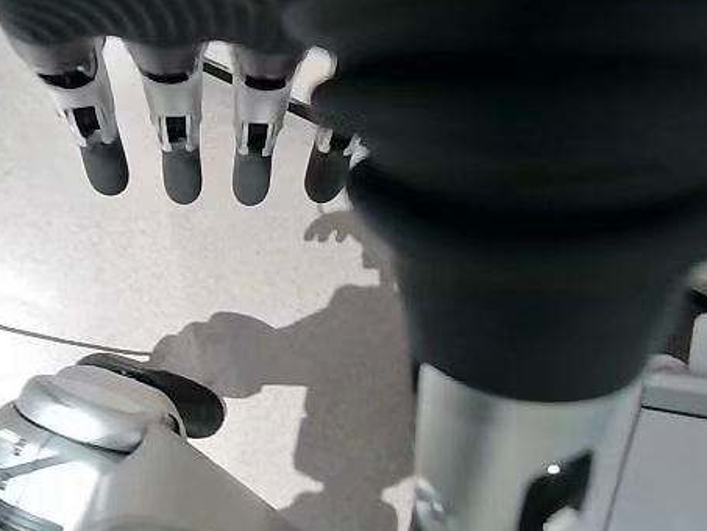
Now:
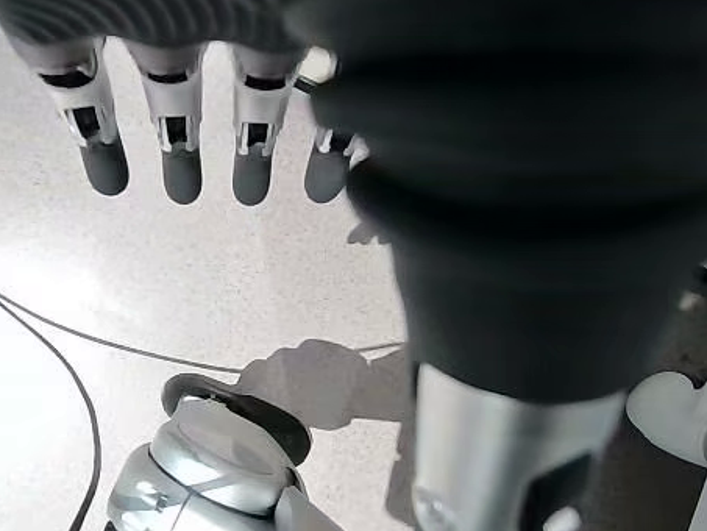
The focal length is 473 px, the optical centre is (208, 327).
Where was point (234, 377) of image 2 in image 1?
[148, 356]
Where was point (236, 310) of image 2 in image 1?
[144, 287]
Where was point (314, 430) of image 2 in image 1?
[227, 399]
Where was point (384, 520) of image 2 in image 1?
[298, 479]
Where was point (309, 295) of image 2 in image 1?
[216, 270]
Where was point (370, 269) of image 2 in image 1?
[273, 242]
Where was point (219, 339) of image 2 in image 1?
[128, 317]
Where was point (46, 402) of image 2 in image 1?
out of view
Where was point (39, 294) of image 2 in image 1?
out of view
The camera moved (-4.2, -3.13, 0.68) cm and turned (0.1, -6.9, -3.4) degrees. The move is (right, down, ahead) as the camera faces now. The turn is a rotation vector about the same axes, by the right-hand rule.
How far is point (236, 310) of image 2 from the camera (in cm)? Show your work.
Same point in image 1: (144, 287)
Lens distortion: small
With the camera's turn undone = (144, 287) rotated by (-0.1, 6.9, 3.4) degrees = (204, 286)
Shift in x = 204 - 236 = -32 px
Pixels from centre = 204 - 208 = -4 px
Depth = (focal length · move right - pixels from centre · move ahead) / shift = (473 · (-4.2) - (-4) · 0.68) / (-32) = (-1986.6 - (-2.72)) / (-32) = -1983.88 / (-32) = 62.0 cm
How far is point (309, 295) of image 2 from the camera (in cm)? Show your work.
Same point in image 1: (216, 270)
Lens distortion: small
With the camera's turn undone = (216, 270) rotated by (-0.1, 6.9, 3.4) degrees = (277, 273)
Shift in x = 277 - 309 = -32 px
Pixels from centre = 277 - 208 = 69 px
Depth = (focal length · move right - pixels from centre · move ahead) / shift = (473 · (-4.2) - 69 · 0.68) / (-32) = (-1986.6 - 46.92) / (-32) = -2033.52 / (-32) = 63.5 cm
